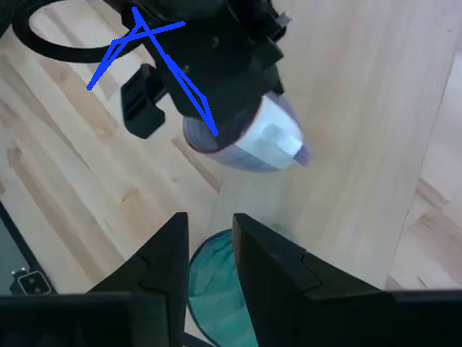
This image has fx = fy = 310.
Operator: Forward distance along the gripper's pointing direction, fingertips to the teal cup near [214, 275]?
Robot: Around 10.1 centimetres forward.
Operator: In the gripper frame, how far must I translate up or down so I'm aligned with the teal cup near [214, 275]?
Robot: Roughly 10.2 centimetres down.
